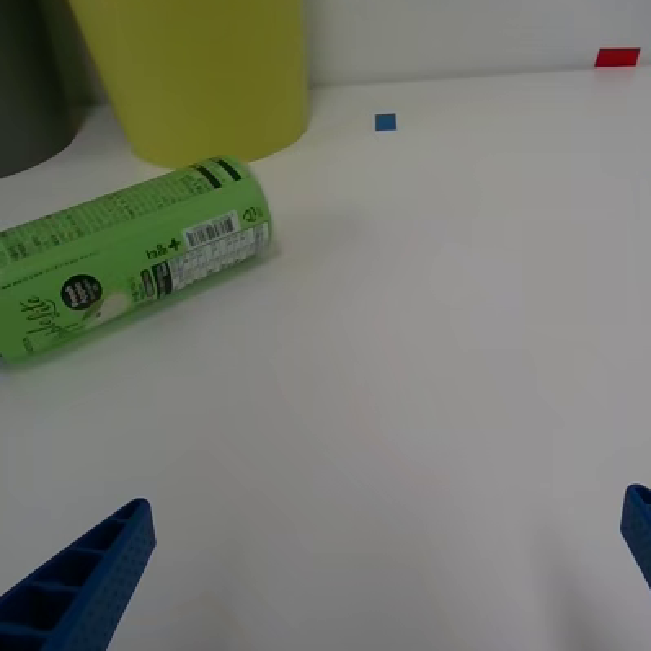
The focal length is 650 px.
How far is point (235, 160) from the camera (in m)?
0.38
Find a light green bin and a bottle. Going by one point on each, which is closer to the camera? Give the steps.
Light green bin: at (198, 0), depth ≈ 43.0 cm
Bottle: at (141, 261), depth ≈ 34.1 cm
Compare the depths: 34.1 < 43.0
Answer: bottle
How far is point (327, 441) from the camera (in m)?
0.29
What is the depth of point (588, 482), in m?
0.27
